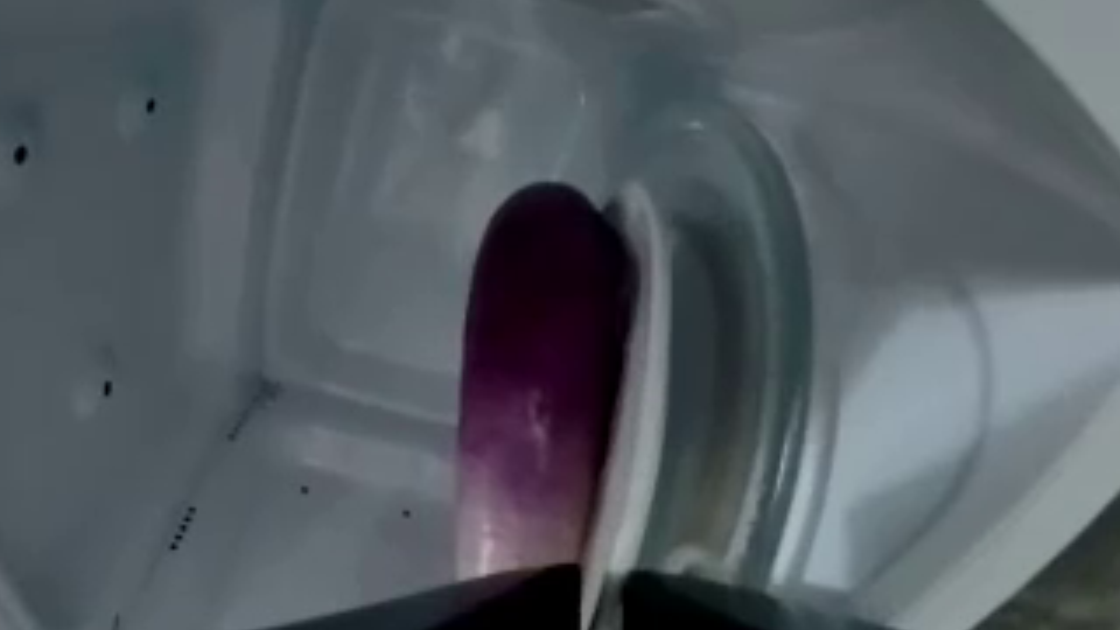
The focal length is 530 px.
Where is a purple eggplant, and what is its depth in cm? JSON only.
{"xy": [540, 365], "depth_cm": 12.1}
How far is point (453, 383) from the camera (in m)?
0.321
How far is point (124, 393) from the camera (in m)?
0.182
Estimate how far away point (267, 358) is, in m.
0.307
